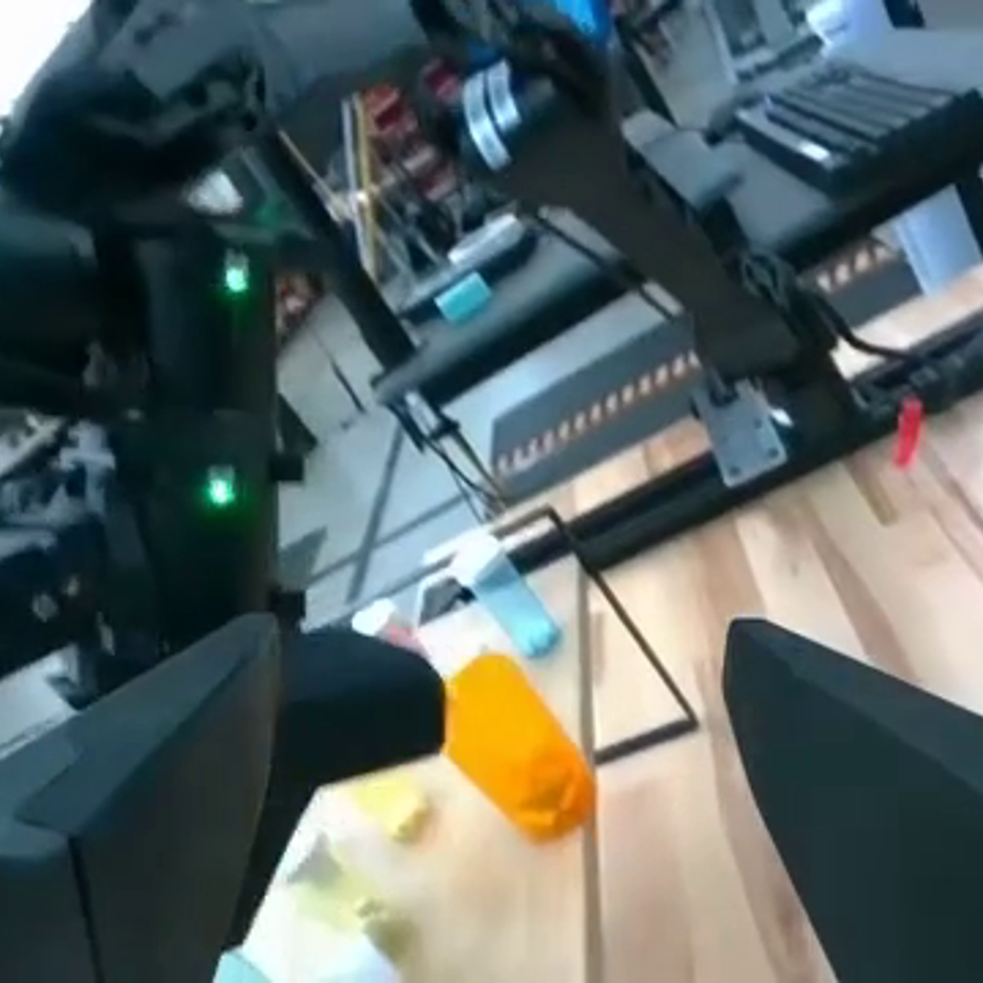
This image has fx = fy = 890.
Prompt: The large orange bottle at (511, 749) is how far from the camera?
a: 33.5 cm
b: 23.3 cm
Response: a

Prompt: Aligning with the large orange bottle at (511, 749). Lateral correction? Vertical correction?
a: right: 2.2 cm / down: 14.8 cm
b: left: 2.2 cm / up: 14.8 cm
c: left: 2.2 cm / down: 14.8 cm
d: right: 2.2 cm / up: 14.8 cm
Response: a

